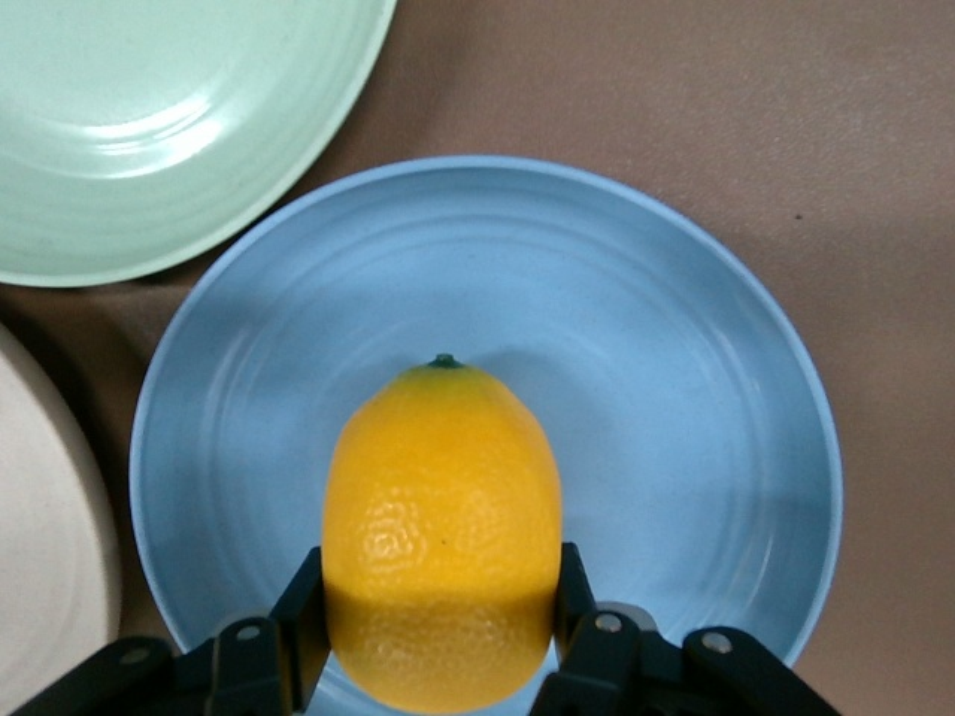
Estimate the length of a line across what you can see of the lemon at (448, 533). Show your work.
Real size ≈ 5.4 cm
Opposite edges: (323, 533), (560, 533)
Size in the image = 560 - 323 = 237 px
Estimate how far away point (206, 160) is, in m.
0.15
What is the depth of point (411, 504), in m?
0.12
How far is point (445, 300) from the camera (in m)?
0.16
